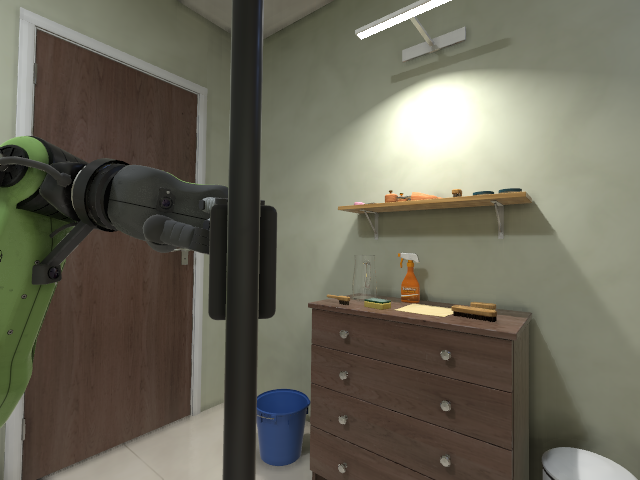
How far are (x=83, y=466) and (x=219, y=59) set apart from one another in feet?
7.856

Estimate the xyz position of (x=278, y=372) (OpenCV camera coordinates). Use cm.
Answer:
(-26.9, 86.0, 214.7)

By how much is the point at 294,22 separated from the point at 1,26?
1483mm

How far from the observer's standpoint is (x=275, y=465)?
1.575m

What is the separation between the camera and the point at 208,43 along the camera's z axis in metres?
2.132

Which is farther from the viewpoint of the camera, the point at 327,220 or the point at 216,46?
the point at 216,46

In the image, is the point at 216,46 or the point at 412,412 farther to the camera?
the point at 216,46

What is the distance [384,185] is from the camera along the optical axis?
5.621 feet

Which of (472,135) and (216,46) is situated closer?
(472,135)

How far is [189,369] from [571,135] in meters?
2.249

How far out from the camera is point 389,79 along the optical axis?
5.615 feet

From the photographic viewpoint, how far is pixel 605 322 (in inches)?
45.97

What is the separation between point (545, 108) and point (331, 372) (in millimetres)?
1359

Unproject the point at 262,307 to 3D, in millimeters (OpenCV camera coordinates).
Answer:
(-34, 40, 198)

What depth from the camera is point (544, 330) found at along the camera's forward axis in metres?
1.276

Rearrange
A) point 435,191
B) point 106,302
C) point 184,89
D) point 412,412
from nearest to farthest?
point 412,412 → point 435,191 → point 106,302 → point 184,89

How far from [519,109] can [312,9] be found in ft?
4.603

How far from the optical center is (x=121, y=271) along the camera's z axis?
1.727 m

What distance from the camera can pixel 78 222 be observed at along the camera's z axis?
0.948 feet

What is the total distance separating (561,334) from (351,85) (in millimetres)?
1550

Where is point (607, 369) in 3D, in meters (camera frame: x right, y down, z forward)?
(1.009, 0.455, 1.161)

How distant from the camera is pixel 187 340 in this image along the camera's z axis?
201.6 cm

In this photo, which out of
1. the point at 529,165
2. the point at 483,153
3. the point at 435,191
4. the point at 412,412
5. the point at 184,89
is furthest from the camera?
the point at 184,89
